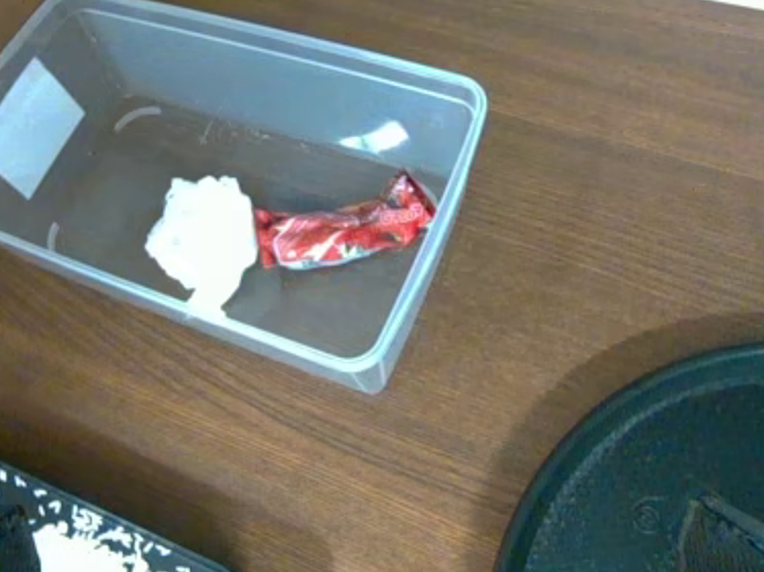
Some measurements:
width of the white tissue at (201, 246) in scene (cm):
7
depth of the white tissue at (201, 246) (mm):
444
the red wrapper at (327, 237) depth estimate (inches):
17
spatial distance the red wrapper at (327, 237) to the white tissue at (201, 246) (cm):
9
